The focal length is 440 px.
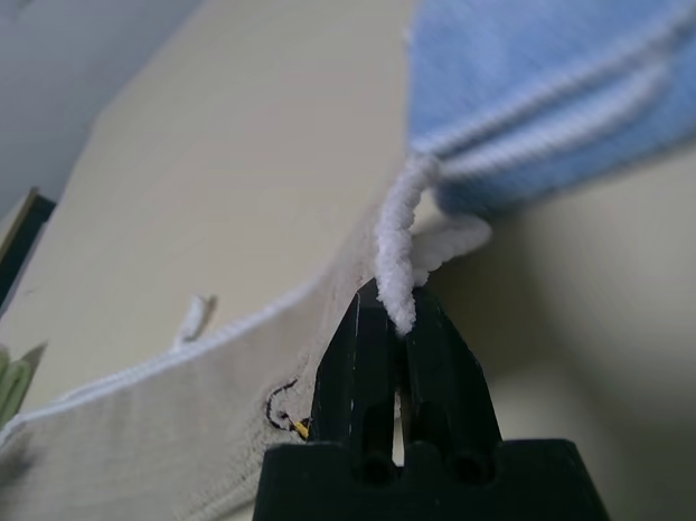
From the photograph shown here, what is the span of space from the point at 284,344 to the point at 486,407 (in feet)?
0.57

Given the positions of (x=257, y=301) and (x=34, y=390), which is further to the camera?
(x=34, y=390)

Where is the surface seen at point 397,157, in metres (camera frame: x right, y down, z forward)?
(0.031, -0.064, 0.273)

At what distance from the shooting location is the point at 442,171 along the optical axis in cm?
17.3

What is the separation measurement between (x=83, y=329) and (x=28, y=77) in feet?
3.69

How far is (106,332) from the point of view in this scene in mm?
437

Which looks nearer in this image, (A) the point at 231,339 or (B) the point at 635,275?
(B) the point at 635,275

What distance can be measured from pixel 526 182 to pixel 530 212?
0.02 meters

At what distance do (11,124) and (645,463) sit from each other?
1.73m

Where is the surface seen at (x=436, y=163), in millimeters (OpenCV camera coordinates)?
(34, -37, 169)

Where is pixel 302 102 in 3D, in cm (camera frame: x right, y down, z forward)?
(-4.1, -14.4, 40.2)

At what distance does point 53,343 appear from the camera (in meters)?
0.53

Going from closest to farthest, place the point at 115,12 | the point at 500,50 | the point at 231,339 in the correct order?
1. the point at 500,50
2. the point at 231,339
3. the point at 115,12

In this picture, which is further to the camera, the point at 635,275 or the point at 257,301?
the point at 257,301

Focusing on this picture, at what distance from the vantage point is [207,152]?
0.50 metres

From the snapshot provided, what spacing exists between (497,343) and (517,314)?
0.01 meters

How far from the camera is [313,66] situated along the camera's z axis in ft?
1.40

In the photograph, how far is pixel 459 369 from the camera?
88mm

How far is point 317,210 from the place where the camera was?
0.988ft

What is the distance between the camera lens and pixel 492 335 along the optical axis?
0.18 metres

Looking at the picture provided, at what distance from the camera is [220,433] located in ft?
0.79

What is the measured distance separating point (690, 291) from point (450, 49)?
5.50 inches

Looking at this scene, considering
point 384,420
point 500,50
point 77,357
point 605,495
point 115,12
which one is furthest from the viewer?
point 115,12
